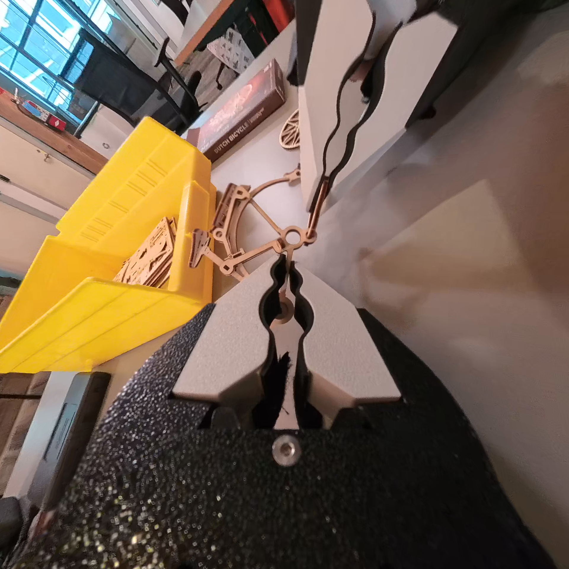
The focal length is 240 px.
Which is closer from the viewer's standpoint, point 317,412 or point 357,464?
point 357,464

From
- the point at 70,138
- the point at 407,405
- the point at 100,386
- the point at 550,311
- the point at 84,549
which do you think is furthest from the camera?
the point at 70,138

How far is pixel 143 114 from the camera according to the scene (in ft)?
5.737

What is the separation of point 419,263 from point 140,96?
2203 millimetres

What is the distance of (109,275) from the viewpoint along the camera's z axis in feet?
1.366

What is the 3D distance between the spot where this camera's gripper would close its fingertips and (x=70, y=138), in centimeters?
384.2

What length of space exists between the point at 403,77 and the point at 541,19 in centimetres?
12.7

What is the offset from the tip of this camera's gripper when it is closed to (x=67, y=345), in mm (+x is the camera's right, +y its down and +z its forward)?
(-219, 77, 88)

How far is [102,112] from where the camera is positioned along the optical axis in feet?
10.669

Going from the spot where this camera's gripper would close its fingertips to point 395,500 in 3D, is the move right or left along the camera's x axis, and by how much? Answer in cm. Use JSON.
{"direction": "right", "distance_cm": 2.0}

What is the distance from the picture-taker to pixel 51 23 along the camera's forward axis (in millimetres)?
3637

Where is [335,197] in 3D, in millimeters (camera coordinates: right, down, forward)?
(32, -55, 149)

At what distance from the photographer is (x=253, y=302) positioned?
0.097m

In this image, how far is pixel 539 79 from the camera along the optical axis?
138mm

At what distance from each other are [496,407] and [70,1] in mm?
3778

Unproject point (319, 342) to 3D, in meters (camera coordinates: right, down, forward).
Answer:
(0.012, 0.019, 0.079)

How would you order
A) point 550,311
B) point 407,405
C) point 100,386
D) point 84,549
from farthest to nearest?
1. point 100,386
2. point 550,311
3. point 407,405
4. point 84,549

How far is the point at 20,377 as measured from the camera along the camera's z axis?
2807mm

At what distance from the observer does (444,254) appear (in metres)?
0.133

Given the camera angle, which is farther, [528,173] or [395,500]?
[528,173]

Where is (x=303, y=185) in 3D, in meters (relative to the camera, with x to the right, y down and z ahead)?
(0.012, -0.062, 0.149)

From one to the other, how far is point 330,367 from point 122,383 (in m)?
0.303

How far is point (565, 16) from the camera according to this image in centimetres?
14.3

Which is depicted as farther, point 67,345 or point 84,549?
point 67,345

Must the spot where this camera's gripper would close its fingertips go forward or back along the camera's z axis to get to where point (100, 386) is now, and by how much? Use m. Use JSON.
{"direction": "forward", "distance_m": 0.135}

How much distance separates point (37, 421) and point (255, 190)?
0.517m

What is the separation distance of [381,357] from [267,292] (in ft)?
0.167
